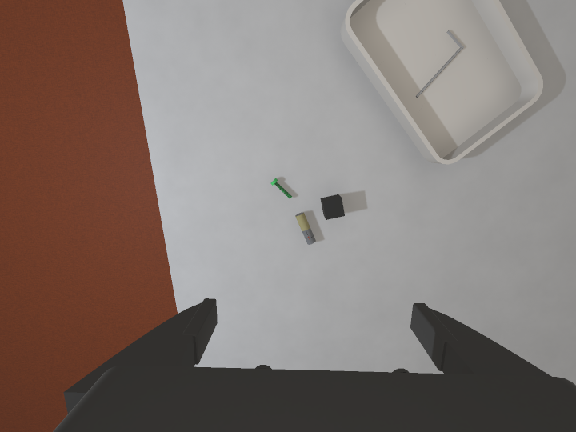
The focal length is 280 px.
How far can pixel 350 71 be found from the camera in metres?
0.383

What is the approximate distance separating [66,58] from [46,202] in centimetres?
59.5

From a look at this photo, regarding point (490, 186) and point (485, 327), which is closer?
point (490, 186)

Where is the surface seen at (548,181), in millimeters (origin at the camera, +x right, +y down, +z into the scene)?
(394, -53, 420)

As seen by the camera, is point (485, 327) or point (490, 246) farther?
point (485, 327)

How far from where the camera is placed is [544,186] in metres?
0.422

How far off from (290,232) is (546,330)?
1.570 feet

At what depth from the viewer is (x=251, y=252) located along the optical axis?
44.7 cm

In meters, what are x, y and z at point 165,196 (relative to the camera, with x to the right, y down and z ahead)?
(-0.188, -0.030, 0.425)

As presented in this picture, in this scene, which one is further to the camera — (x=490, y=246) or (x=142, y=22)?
(x=490, y=246)

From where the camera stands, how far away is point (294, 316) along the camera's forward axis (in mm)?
476

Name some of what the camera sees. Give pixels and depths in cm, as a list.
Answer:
- battery (306, 228): 42.3 cm
- tray (465, 84): 38.5 cm
- bolt (281, 188): 41.4 cm
- block (332, 206): 40.1 cm
- hex key (445, 66): 37.6 cm

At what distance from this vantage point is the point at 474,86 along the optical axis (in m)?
0.385

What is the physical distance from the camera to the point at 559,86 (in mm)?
388

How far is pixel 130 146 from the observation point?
1.138 meters

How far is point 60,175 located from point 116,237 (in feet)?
1.097

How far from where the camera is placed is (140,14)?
1.201 feet

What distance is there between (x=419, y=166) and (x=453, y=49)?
0.158 meters
